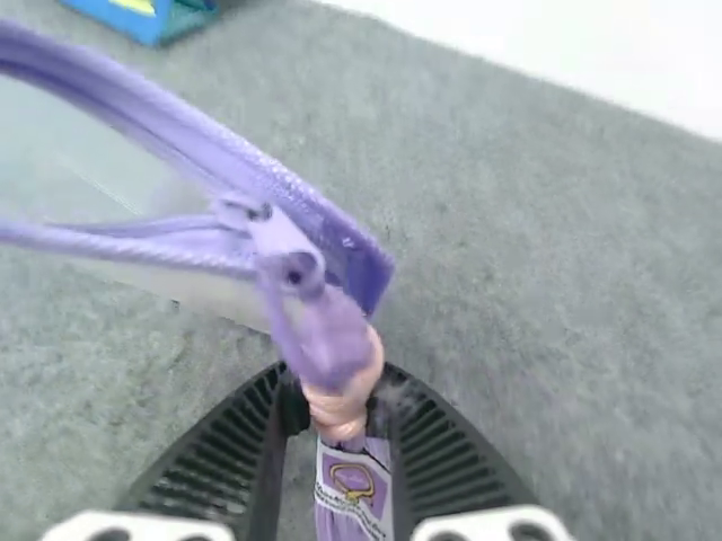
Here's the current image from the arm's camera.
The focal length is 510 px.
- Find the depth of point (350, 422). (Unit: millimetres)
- 117 mm
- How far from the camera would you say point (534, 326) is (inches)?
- 11.8 in
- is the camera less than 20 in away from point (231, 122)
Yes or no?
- yes
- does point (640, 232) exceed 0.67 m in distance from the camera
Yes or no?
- no
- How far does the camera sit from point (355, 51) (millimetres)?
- 448 mm
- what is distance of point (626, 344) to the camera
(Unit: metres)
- 0.293 m
